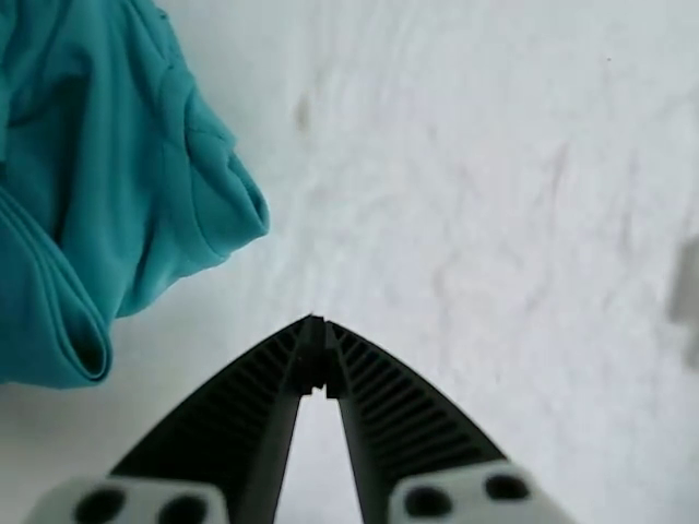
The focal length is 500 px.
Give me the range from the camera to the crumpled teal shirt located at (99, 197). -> About 139 millimeters.
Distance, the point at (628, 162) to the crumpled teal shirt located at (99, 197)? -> About 161 millimeters.
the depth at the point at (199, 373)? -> About 184 millimeters.
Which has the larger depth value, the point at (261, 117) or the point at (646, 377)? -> The point at (646, 377).
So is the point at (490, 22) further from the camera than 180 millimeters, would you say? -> No.
